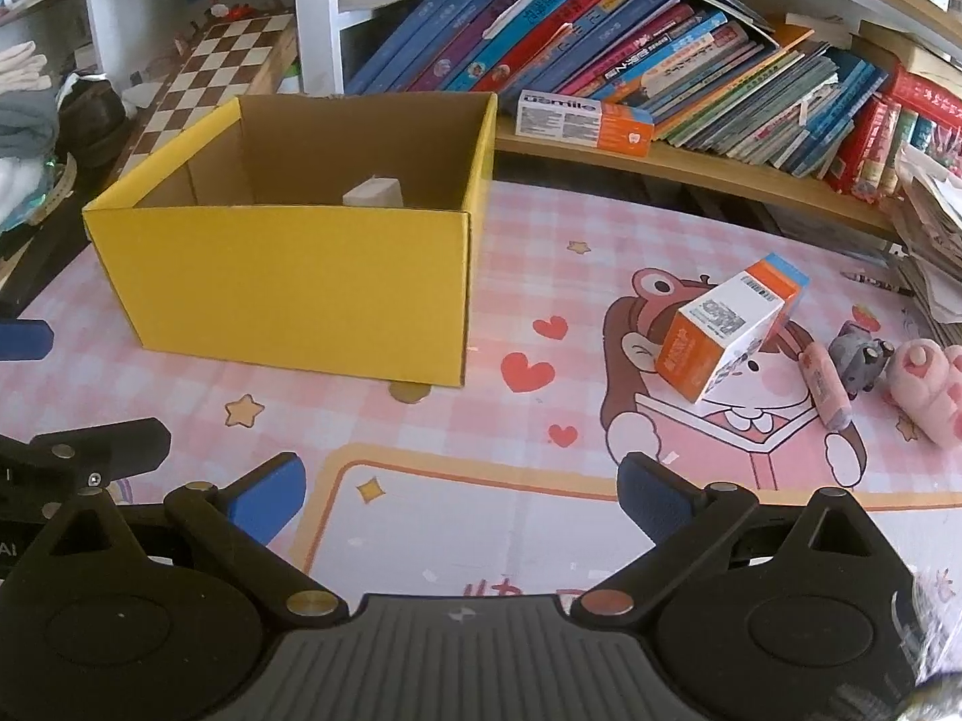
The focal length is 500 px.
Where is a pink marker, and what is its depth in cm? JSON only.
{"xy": [827, 385], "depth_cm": 28.3}
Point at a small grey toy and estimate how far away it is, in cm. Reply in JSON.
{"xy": [862, 355], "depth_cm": 27.8}
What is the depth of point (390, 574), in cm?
21.8
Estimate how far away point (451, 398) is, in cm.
29.8
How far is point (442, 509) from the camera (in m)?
0.24
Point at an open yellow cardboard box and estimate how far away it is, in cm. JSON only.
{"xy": [288, 281], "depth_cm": 25.6}
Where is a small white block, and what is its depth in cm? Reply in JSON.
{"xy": [373, 193], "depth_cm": 36.3}
